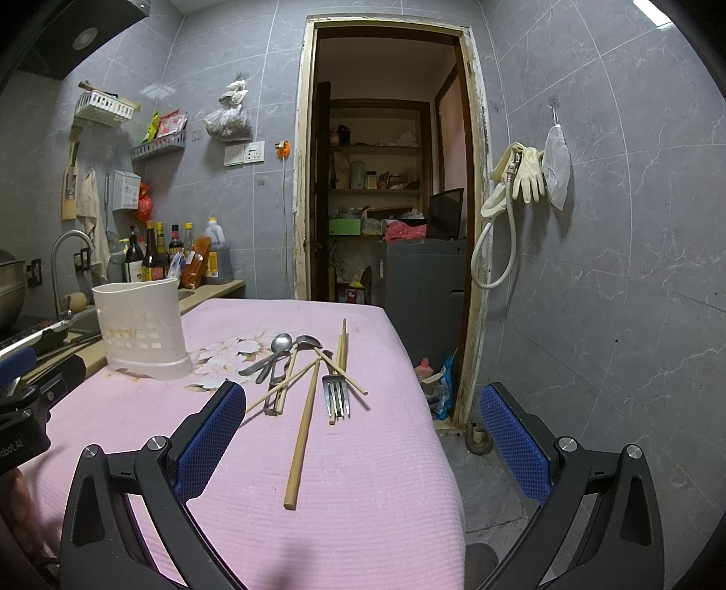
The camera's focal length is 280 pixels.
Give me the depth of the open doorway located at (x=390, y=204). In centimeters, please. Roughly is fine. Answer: Its depth is about 213 centimeters.
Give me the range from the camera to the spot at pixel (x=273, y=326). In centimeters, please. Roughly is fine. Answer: 50 centimeters.
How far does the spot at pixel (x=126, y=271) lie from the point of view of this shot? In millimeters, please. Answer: Around 760 millimeters.
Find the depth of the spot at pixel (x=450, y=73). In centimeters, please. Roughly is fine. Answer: Somewhere near 130 centimeters.
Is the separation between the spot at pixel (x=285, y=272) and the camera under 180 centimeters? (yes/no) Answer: yes
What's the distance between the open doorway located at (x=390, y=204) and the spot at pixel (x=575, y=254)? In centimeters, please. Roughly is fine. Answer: Around 171 centimeters, point to point.
